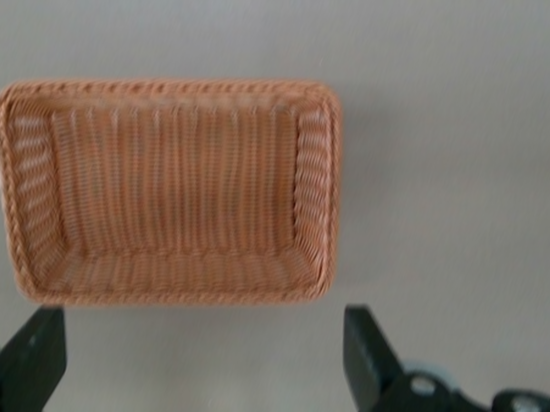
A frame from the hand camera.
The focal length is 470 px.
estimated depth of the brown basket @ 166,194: 54.2 centimetres.
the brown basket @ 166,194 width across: 23.8 centimetres.
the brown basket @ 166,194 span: 34.2 centimetres.
